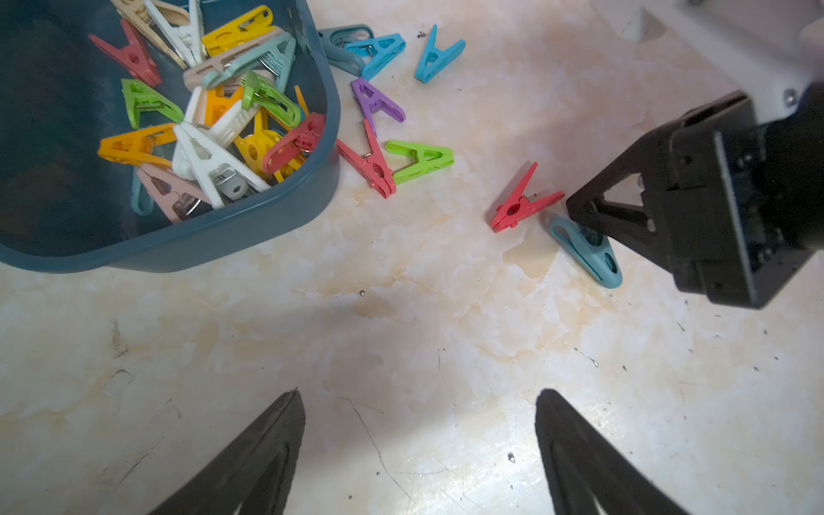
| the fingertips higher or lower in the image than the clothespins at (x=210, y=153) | Lower. |
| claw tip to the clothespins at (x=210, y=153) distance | 0.164 m. |
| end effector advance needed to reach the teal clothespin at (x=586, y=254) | 0.105 m. |
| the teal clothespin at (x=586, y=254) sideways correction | 0.114 m right. |
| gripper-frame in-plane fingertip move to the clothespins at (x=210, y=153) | 0.112 m left and 0.060 m up. |
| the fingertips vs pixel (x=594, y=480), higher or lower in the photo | Higher. |
